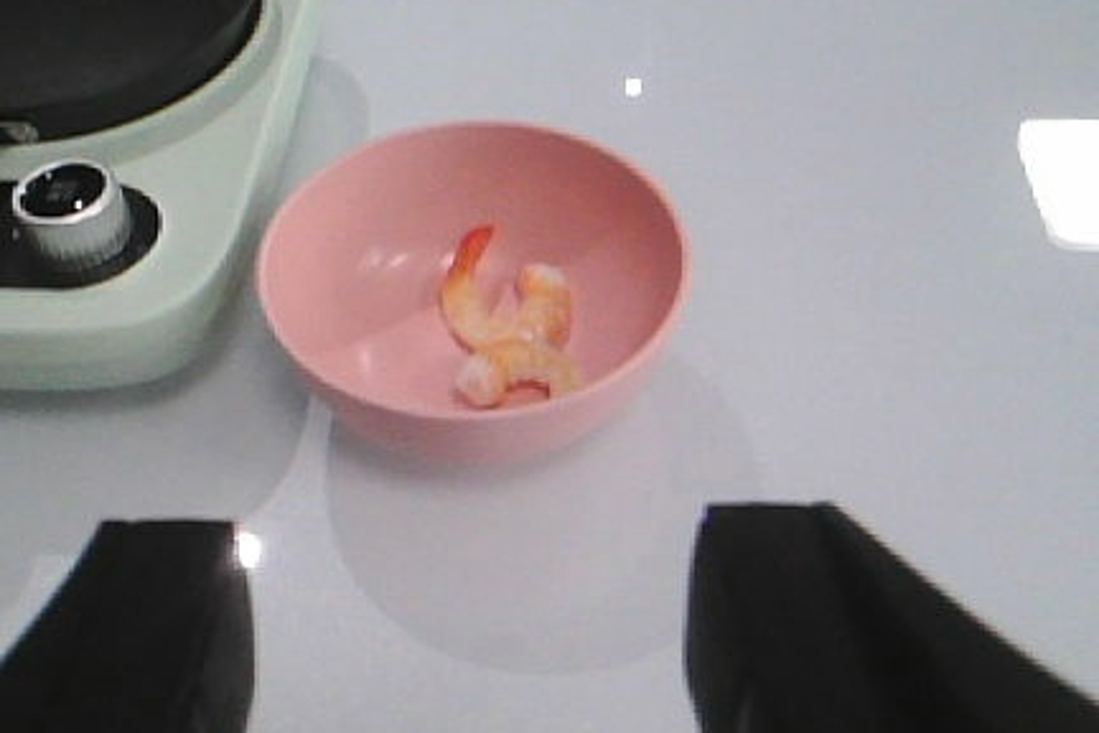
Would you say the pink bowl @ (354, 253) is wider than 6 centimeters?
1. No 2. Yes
2
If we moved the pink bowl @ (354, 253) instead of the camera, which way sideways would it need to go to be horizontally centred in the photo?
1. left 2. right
2
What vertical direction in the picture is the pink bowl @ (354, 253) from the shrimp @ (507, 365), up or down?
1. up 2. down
1
